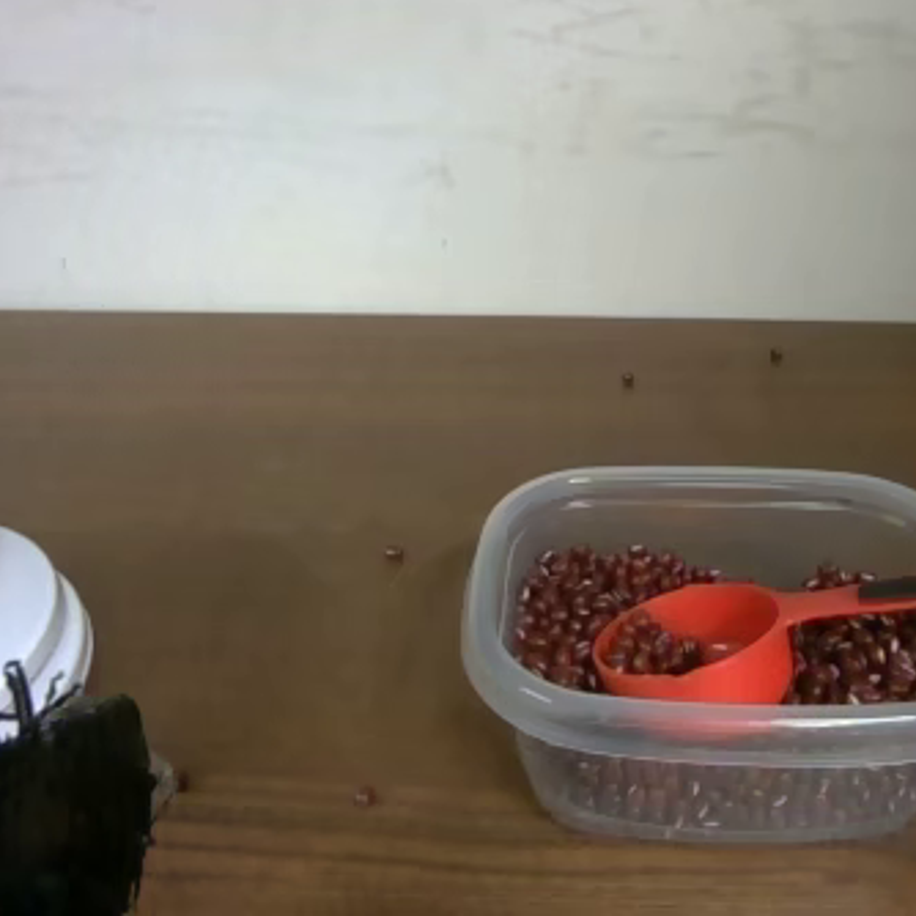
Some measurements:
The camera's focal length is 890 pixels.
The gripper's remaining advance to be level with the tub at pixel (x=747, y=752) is 9.7cm.
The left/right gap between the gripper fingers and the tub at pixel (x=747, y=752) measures 4.0cm right.
